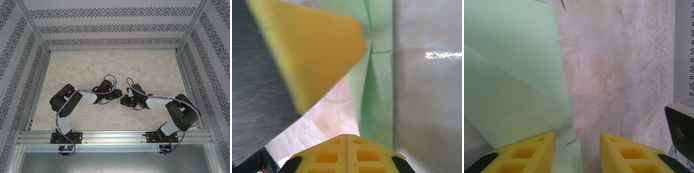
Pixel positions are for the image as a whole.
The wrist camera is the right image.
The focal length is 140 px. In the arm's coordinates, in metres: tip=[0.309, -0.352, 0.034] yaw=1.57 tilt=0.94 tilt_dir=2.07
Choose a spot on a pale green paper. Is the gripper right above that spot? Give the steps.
Pale green paper: pixel (511, 72)
Going straight down, the gripper lands at: (559, 132)
Error right in the image ≈ -0.035 m
Error up in the image ≈ 0.044 m
Image right, in the arm's axes = (cos(yaw), sin(yaw)) = (cos(1.57), sin(1.57)) = (0.001, 1.000)
Image up, in the arm's axes = (-sin(yaw), cos(yaw)) = (-1.000, 0.001)
Move = error right * image right + error up * image up = -0.035 * (0.001, 1.000) + 0.044 * (-1.000, 0.001) = (-0.044, -0.035) m
New position = tip + move = (0.309, -0.352) + (-0.044, -0.035) = (0.265, -0.387) m
Length of the move = sqrt((-0.044)^2 + (-0.035)^2) = 0.056 m
Lined up (within 0.02 m)? 0.056 >= 0.02, so no
